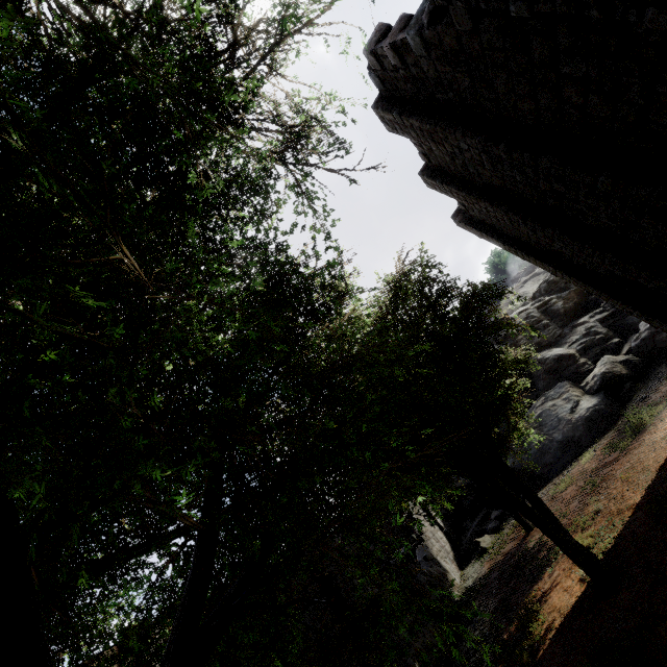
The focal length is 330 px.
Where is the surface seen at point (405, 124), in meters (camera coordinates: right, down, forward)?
(2.23, -6.43, 10.27)

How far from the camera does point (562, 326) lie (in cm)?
2664

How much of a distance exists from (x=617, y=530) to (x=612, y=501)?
6.67 feet

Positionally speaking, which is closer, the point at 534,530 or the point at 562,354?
the point at 534,530

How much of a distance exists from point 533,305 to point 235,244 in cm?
3190

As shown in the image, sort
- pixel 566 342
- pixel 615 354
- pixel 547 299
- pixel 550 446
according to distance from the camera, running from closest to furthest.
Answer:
pixel 550 446 → pixel 615 354 → pixel 566 342 → pixel 547 299

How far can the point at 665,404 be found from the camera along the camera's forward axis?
14.4m

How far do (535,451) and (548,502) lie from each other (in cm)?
495

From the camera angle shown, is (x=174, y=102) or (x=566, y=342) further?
(x=566, y=342)

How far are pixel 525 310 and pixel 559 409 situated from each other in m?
10.5

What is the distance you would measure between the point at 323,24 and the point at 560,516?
59.5 feet

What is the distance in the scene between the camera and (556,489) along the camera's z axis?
1753 cm

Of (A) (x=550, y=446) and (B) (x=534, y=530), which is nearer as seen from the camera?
(B) (x=534, y=530)

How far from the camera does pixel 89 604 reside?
107 inches

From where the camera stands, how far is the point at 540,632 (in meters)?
9.06

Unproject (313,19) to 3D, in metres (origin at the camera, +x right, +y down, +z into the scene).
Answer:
(-0.21, -3.24, 3.44)

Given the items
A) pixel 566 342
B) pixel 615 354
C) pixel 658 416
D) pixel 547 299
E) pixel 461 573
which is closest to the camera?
pixel 658 416

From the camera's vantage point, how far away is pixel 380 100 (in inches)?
412

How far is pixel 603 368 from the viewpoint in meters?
20.2

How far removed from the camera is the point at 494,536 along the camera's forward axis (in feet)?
62.9

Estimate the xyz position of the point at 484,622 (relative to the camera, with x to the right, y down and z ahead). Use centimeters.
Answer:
(546, 1049, 1209)

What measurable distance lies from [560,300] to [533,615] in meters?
24.6

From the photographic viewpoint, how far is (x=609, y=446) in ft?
52.9
